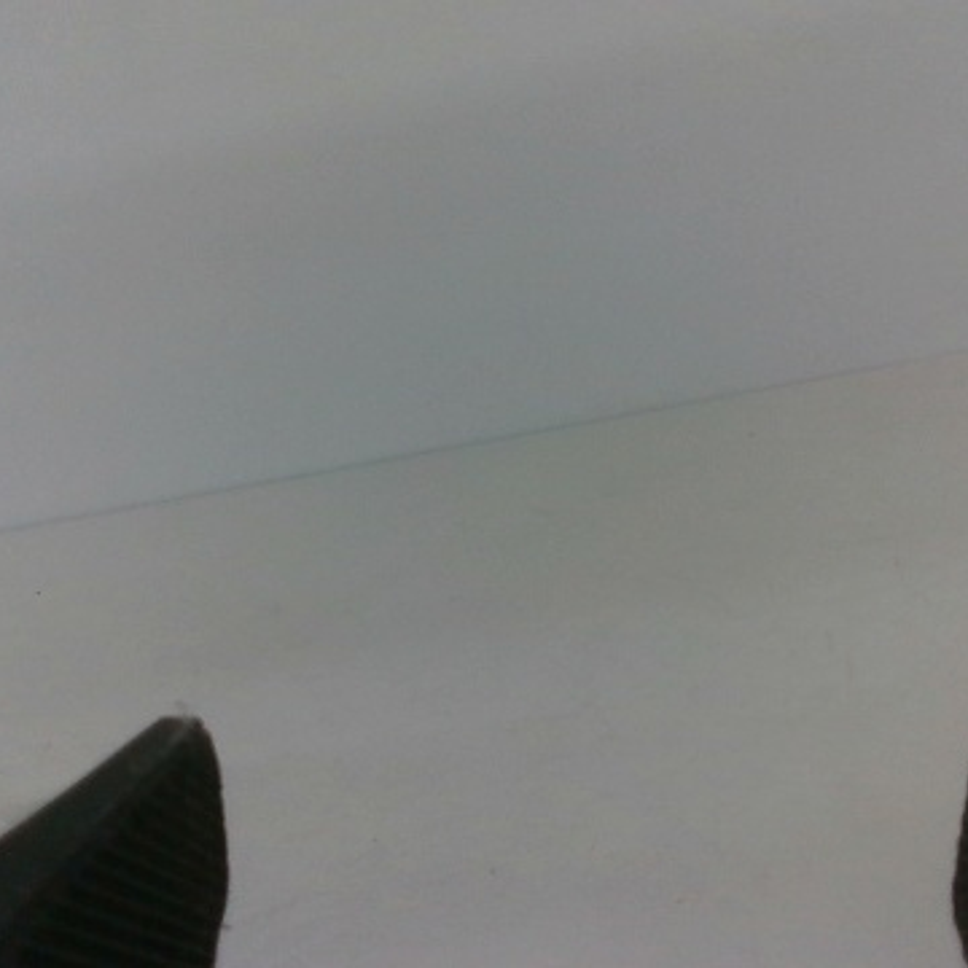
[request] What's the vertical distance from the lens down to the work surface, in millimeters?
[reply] 256
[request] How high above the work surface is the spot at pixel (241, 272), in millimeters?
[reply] 116
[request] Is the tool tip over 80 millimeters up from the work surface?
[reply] yes
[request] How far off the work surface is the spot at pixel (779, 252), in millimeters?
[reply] 70
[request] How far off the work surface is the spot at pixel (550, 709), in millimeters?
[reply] 0
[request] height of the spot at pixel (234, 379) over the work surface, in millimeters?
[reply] 61
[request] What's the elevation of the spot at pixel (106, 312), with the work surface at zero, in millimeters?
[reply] 109
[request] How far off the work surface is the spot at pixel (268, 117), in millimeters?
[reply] 185
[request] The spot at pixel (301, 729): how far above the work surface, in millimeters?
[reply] 0
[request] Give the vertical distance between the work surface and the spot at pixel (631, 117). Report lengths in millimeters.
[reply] 149
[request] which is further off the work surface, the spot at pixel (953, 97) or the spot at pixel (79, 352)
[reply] spot at pixel (953, 97)
